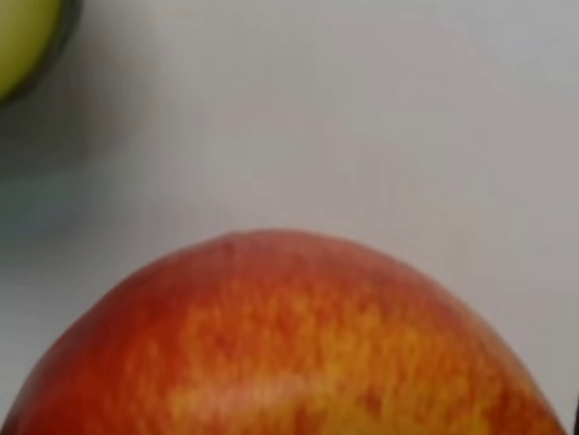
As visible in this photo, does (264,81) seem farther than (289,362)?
Yes

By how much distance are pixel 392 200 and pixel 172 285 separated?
0.197ft

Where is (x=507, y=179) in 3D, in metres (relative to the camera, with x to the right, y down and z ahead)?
(0.039, -0.007, 0.158)

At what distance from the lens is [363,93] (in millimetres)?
153

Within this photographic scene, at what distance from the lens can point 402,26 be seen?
5.95 inches

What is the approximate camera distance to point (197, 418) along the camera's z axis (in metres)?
0.094

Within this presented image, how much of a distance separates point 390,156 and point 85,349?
7.1 centimetres

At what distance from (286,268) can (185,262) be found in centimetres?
1.5

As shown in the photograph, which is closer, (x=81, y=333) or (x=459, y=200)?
(x=81, y=333)

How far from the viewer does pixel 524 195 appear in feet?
0.519

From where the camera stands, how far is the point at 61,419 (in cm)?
9.9

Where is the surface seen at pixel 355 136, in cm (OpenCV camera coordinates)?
(1.2, -1.4, 15.4)

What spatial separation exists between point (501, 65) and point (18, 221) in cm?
8.9

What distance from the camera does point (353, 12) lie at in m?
0.150

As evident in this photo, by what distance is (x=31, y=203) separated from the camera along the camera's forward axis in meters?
0.153

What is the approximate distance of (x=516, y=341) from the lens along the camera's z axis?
16.4 cm

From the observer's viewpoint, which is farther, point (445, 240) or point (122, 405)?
point (445, 240)

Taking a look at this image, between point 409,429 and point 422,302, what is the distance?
0.018 meters

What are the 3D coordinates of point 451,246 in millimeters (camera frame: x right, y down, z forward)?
(29, 5, 159)

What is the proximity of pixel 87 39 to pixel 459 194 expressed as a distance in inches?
2.77

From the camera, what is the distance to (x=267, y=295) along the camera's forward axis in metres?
0.102
